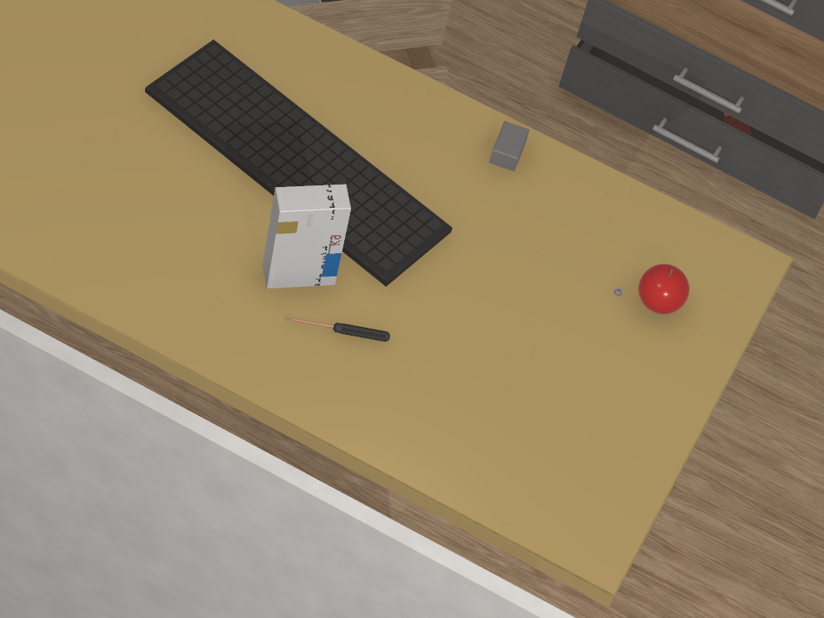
[request] Looking at this photo, what's the depth of the screwdriver near (352,330)? Tell me briefly.
[reply] Roughly 2.69 m from the viewpoint.
[request] So how far away from us is the block near (509,146) in this picture? Tell me briefly.
[reply] Somewhere near 2.89 m.
[request] Find the depth of the keyboard near (297,156). Tell me briefly.
[reply] It's roughly 2.84 m from the lens.
[request] what's the real distance the block near (509,146) to the keyboard near (297,156)
Tell me briefly.
[reply] Somewhere around 0.29 m.
[request] The spot at pixel (241,112) nearer to the lens than the spot at pixel (183,493)?
[reply] no
